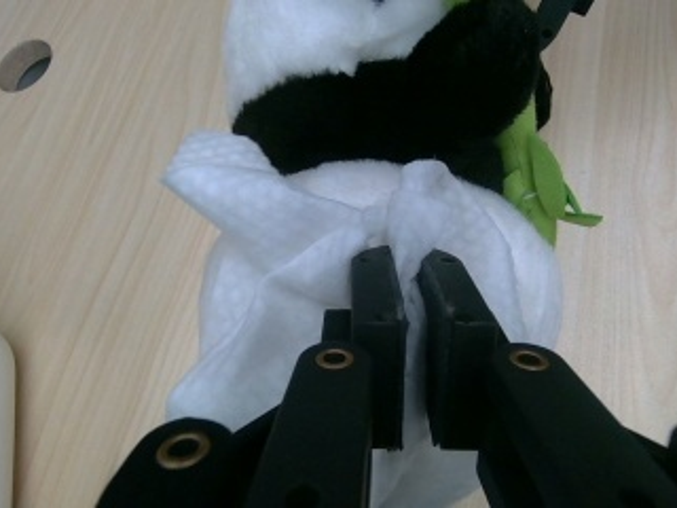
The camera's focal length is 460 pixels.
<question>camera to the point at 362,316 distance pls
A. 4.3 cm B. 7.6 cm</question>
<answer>B</answer>
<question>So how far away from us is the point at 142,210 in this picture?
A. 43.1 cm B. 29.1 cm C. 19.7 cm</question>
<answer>B</answer>
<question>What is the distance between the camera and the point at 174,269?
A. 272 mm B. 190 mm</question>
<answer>A</answer>
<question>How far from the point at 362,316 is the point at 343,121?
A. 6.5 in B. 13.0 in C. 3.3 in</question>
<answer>C</answer>
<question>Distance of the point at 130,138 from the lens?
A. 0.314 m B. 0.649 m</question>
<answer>A</answer>
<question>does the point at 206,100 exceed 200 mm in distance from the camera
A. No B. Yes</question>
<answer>B</answer>
